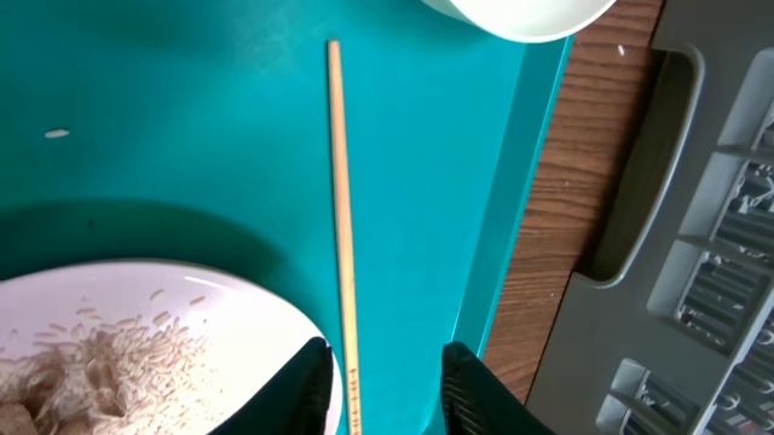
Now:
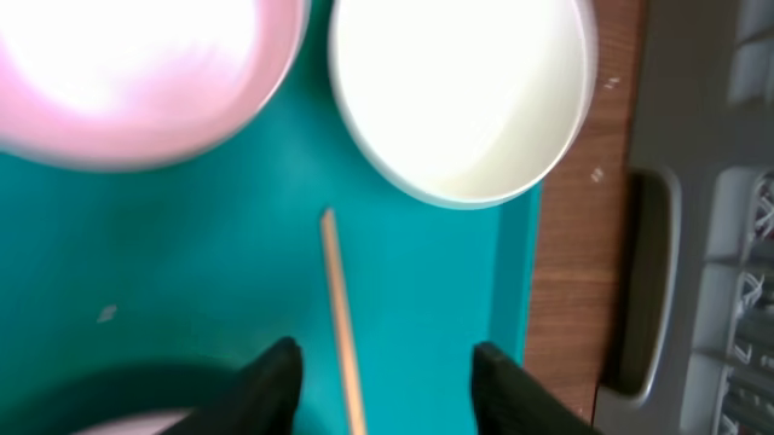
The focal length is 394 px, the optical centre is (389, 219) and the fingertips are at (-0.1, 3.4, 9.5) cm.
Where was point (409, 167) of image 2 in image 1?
out of view
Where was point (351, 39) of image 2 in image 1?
out of view
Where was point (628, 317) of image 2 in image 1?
[612, 210]
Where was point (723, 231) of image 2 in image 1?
[742, 117]
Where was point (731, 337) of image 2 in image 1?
[717, 225]
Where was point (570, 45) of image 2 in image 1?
out of view
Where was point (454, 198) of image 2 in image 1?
[494, 27]
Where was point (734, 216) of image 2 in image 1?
[758, 103]
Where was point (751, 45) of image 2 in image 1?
out of view
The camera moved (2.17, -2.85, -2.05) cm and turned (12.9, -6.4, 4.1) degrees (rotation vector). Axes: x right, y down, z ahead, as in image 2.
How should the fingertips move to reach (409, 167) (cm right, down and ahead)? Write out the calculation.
Match in image 1: out of view, so can't triangulate
Depth by eye ≈ 15.2 cm
Right of the camera = (x - centre x) × depth / focal length = (409 - 389) × 15.2 / 394 = 0.8 cm
Down from the camera = (y - centre y) × depth / focal length = (167 - 219) × 15.2 / 394 = -2.0 cm
Offset = (right, down, depth) - fingertips = (0.8, -2.0, 15.2) - (-0.1, 3.4, 9.5) = (0.9, -5.4, 5.7) cm
Would the fingertips close on that exact spot? no
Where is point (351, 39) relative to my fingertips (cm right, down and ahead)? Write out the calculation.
Match in image 1: out of view, so can't triangulate
Depth by eye ≈ 14.6 cm
Right of the camera = (x - centre x) × depth / focal length = (351 - 389) × 14.6 / 394 = -1.4 cm
Down from the camera = (y - centre y) × depth / focal length = (39 - 219) × 14.6 / 394 = -6.7 cm
Offset = (right, down, depth) - fingertips = (-1.4, -6.7, 14.6) - (-0.1, 3.4, 9.5) = (-1.3, -10.1, 5.1) cm
Would the fingertips close on that exact spot? no
